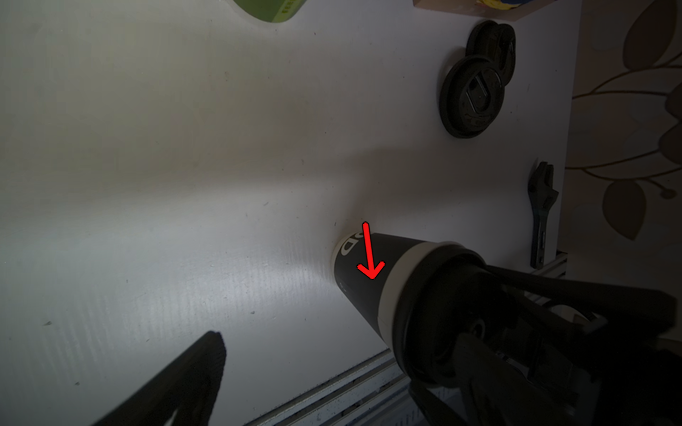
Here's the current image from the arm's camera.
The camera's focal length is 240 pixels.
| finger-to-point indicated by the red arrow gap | 9 centimeters |
